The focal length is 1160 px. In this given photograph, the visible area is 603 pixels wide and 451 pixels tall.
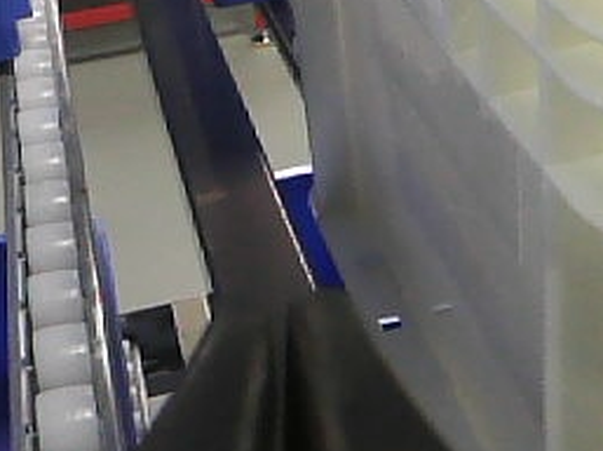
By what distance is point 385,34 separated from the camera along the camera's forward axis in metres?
0.335

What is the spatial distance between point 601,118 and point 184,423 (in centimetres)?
13.7

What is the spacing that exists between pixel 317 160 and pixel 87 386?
0.129 m

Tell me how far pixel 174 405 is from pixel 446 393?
0.993 ft

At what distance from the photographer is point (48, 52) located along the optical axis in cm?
68.1

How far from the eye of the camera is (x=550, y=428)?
0.871ft

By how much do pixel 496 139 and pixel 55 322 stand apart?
0.268m

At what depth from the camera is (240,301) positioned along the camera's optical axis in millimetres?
431

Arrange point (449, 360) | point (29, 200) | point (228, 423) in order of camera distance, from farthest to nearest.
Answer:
point (29, 200), point (449, 360), point (228, 423)

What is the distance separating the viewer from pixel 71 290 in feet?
1.644

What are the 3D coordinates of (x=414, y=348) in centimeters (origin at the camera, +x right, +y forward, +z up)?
(3.9, 41.3, -4.2)

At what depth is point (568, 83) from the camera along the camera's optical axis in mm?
200

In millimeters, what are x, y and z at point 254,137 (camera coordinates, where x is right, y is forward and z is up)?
(-22, 534, 40)

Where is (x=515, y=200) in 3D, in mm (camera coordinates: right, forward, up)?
(49, 271, 6)

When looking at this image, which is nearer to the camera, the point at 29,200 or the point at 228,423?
the point at 228,423

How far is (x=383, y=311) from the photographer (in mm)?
436

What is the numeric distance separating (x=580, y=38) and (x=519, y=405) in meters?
0.137

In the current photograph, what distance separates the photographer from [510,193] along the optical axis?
0.273m

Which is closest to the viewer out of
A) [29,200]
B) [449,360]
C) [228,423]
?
[228,423]

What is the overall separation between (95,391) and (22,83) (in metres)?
0.259

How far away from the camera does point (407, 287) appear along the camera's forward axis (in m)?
0.418

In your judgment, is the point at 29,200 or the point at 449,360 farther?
the point at 29,200
